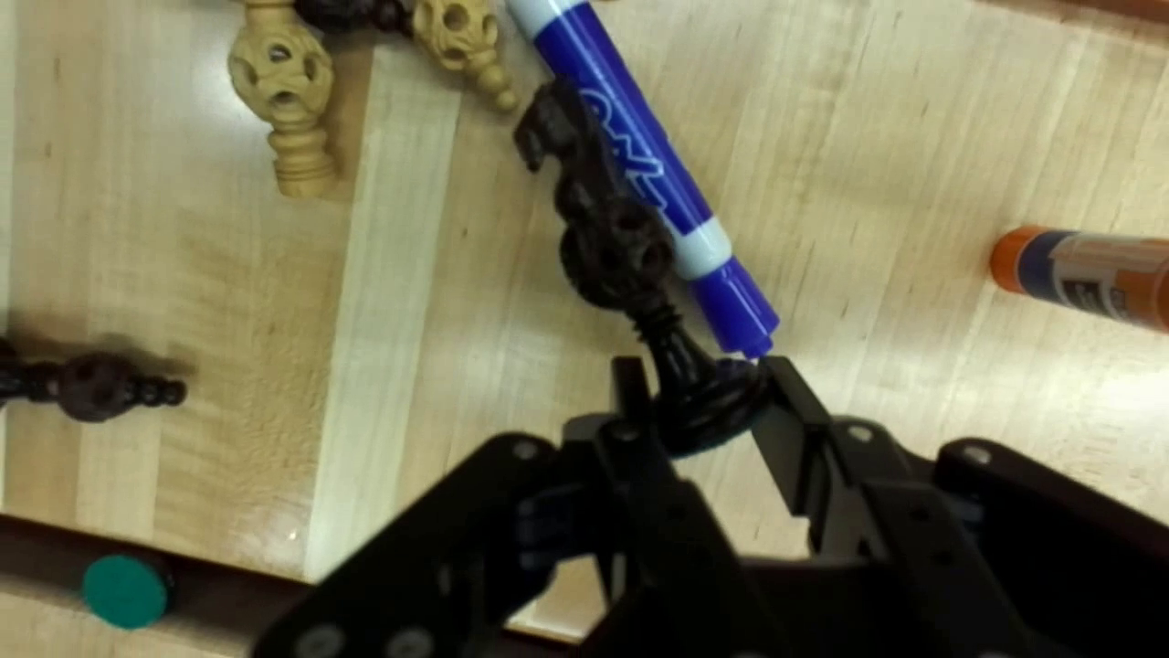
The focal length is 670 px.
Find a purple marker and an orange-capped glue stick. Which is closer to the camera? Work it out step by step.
Purple marker: at (671, 178), depth ~ 17.2 cm
Orange-capped glue stick: at (1096, 275), depth ~ 15.1 cm
Compare the depths: 15.1 < 17.2
Closer: orange-capped glue stick
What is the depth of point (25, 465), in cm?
22.1
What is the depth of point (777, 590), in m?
0.089
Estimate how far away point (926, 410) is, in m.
0.203
